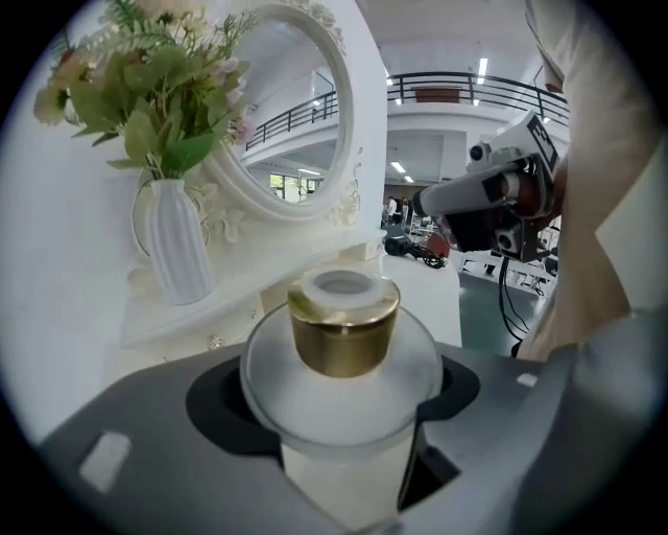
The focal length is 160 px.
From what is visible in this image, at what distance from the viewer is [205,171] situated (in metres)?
0.181

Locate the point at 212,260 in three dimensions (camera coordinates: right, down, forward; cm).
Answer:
(-21.2, -0.8, 23.0)

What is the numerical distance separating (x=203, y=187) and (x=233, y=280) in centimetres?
15.6

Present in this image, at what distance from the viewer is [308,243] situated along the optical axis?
40.9 centimetres

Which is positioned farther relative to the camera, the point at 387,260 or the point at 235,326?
the point at 387,260

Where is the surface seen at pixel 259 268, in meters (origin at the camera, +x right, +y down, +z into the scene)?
(-0.128, 0.005, 0.248)

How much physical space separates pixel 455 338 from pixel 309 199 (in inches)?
18.39

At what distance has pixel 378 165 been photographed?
79.5 centimetres

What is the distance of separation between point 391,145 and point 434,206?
422.0 cm

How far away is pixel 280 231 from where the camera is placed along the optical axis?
34.5 cm

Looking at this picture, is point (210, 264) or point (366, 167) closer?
point (210, 264)

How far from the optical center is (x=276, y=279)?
217 millimetres

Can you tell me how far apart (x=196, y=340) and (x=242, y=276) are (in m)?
0.107

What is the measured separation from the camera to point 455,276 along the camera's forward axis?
0.457 metres

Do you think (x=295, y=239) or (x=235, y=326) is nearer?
(x=235, y=326)

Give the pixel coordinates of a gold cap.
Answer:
(342,332)

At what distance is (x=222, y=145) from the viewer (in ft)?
0.558

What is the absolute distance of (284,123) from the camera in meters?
3.317
